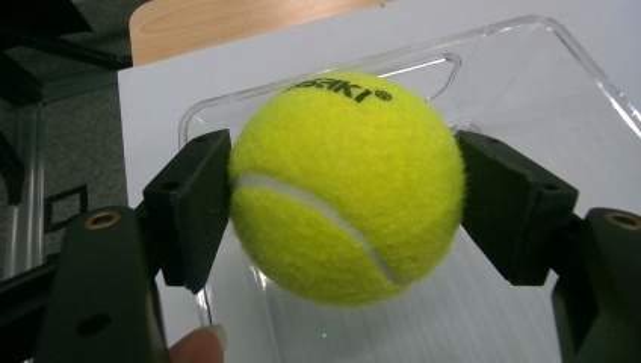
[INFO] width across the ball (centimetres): 6.6
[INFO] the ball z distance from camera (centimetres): 7.6
